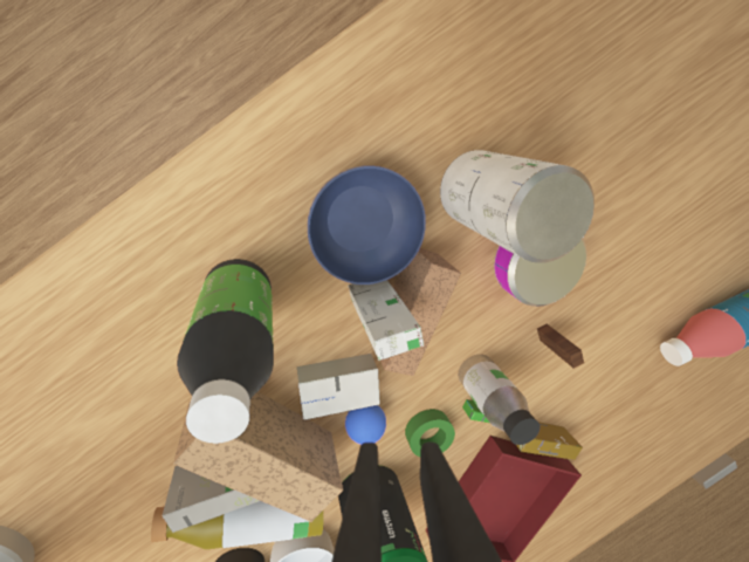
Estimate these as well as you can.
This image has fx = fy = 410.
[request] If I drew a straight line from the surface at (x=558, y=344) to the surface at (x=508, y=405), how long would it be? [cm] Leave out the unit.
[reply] 9.4
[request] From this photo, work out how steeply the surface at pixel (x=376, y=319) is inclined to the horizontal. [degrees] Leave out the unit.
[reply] 90
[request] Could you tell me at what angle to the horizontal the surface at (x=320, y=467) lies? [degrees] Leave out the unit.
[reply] 90
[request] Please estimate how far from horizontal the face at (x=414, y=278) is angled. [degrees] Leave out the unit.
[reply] 90
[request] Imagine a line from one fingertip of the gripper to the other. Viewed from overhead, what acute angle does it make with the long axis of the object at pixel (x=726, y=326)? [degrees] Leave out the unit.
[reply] 20
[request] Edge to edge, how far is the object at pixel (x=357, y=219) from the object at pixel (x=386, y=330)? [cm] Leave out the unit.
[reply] 0.9
